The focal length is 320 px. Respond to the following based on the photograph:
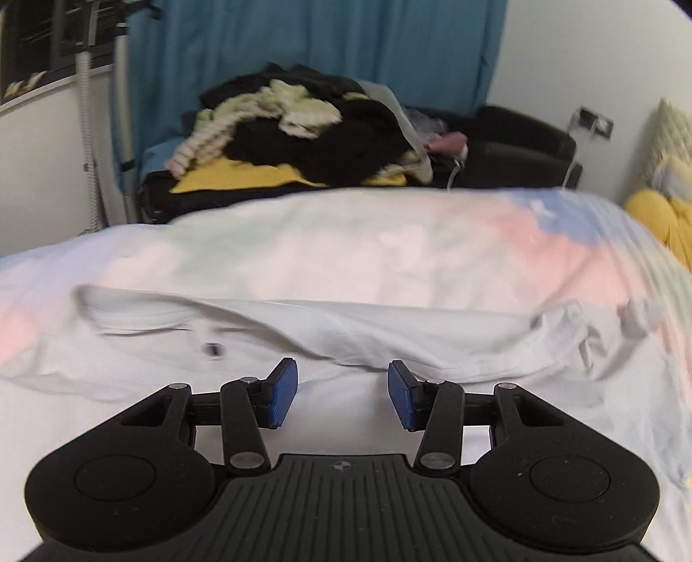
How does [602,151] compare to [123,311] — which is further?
[602,151]

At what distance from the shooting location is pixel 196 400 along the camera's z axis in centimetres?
8.5

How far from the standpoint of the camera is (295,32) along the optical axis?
0.934 m

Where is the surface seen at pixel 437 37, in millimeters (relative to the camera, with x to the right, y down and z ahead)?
(435, -1161, 1108)

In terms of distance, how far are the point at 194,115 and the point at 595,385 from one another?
4.138 feet

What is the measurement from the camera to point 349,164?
798 millimetres

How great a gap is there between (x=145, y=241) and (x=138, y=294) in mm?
96

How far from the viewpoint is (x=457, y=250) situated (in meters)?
0.301

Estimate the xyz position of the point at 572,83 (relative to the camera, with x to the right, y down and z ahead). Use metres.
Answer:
(1.010, -0.906, 0.930)

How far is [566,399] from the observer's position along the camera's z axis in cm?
14.9

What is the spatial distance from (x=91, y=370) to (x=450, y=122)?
1641 mm

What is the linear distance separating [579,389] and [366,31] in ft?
4.573

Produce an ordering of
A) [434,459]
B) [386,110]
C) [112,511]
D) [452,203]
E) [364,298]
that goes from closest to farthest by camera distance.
[112,511] < [434,459] < [364,298] < [452,203] < [386,110]

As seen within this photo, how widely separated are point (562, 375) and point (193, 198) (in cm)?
77.0

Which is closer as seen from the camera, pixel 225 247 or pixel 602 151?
pixel 225 247

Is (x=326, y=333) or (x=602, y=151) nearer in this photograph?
(x=326, y=333)

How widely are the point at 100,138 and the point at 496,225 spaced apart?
1016 mm

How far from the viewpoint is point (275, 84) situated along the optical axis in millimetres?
855

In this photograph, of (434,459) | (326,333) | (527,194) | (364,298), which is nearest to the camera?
(434,459)

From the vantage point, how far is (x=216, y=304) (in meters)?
0.164

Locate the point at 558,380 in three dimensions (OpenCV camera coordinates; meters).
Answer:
(0.136, 0.057, 0.166)

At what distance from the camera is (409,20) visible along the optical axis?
1015 mm

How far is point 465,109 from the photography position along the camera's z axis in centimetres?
145.5
